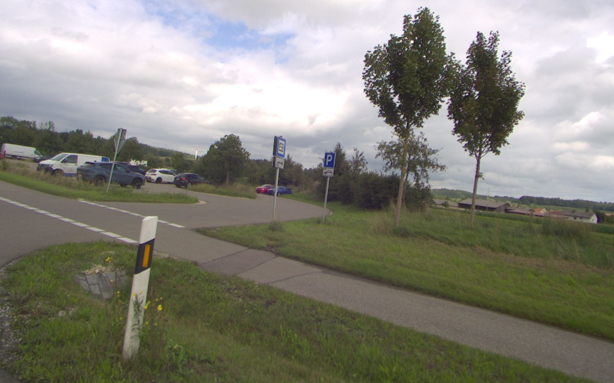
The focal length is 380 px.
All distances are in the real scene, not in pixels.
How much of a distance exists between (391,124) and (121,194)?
41.7ft

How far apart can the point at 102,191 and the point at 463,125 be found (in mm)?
16516

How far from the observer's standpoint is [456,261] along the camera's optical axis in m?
9.51

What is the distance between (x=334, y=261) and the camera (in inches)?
341

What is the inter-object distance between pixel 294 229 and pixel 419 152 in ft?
47.8

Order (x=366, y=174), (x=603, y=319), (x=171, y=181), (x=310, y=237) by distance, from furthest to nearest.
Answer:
(x=171, y=181)
(x=366, y=174)
(x=310, y=237)
(x=603, y=319)

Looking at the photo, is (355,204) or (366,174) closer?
(366,174)

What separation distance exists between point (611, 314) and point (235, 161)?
30.4 m

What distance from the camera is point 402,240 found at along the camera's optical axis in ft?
37.6

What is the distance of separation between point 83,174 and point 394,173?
19814 millimetres

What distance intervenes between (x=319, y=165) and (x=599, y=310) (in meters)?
33.6

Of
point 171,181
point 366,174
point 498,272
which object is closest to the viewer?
point 498,272

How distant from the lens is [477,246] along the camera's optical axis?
1110 cm

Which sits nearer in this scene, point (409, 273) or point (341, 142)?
point (409, 273)

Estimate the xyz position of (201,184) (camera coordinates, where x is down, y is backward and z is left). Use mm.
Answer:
(-662, -34304, 9768)

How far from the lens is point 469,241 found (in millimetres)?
11641

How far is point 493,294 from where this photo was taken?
7400mm

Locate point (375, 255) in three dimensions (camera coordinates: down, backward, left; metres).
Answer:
(1.53, -9.41, -1.69)

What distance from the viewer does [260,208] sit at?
70.1 ft

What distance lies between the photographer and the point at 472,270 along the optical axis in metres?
8.84

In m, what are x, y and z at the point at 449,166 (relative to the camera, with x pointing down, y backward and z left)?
(-1.39, -22.37, -8.27)

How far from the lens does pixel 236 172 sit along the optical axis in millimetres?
35041

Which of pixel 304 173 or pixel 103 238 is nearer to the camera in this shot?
pixel 103 238
